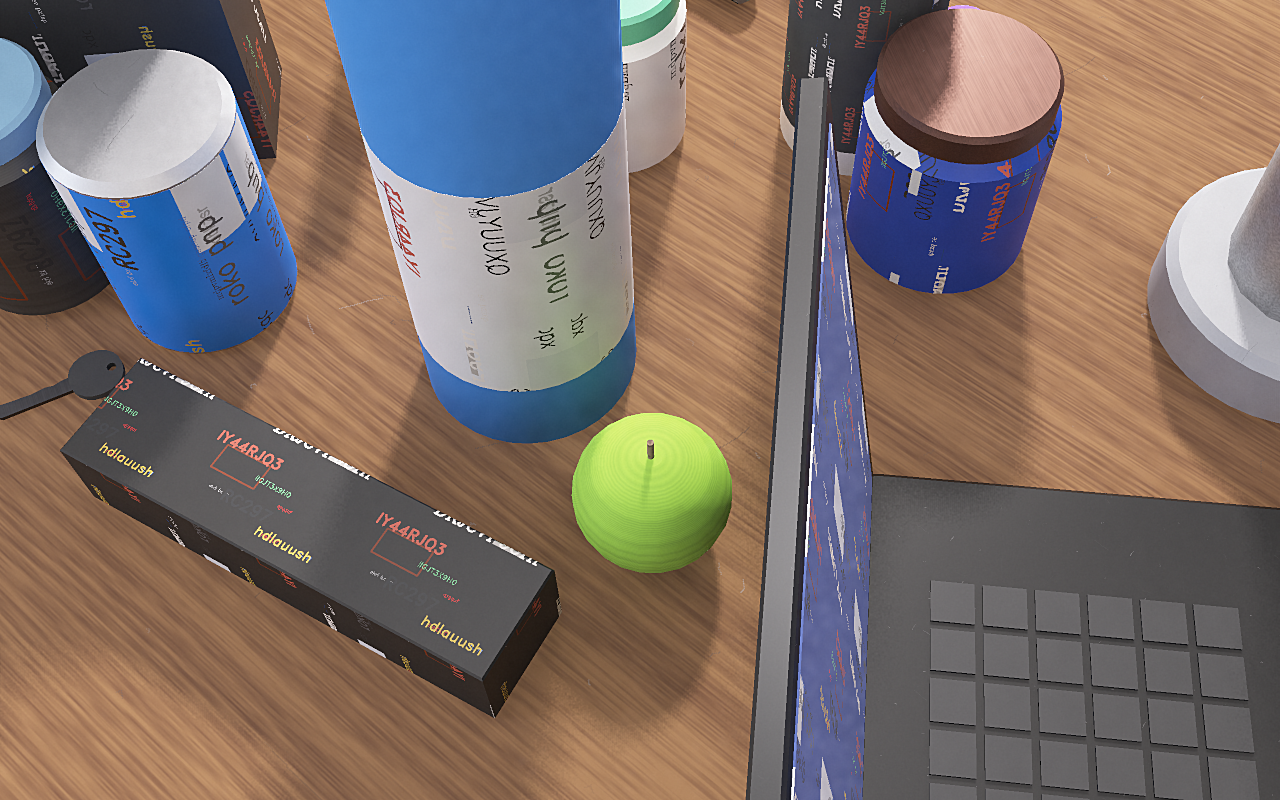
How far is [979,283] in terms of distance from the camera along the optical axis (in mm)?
608

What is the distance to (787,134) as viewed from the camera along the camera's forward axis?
0.658 m

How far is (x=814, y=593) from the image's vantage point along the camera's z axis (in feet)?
1.092

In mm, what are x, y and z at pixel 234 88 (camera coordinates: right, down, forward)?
(-176, -135, 625)

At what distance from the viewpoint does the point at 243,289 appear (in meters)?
0.583

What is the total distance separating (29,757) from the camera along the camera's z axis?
0.520m

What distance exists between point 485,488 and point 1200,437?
28.7 centimetres

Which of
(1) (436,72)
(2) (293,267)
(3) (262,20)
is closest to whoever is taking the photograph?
(1) (436,72)

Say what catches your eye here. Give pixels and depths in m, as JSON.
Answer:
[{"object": "key", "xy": [79, 381], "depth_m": 0.600}, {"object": "can", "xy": [170, 197], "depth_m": 0.524}]

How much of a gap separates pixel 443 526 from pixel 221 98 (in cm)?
18.0

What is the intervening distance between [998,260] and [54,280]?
15.48 inches

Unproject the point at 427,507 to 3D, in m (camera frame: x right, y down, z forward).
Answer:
(-0.078, 0.039, 0.525)

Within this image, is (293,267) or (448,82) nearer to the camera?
(448,82)

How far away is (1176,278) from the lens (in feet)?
1.895

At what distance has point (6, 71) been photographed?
0.553m

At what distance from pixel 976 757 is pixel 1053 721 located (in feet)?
0.101

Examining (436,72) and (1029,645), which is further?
(1029,645)

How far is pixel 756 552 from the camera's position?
0.555m
